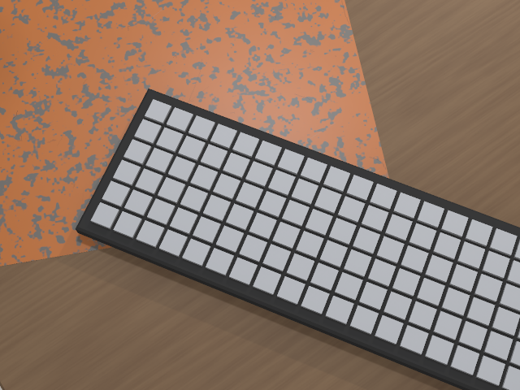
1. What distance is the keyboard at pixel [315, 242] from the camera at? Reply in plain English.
About 61.0 centimeters from the camera.
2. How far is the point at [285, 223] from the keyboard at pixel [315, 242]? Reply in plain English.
Around 2.8 centimeters, point to point.
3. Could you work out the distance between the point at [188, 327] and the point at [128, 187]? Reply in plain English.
It's about 11.8 centimeters.
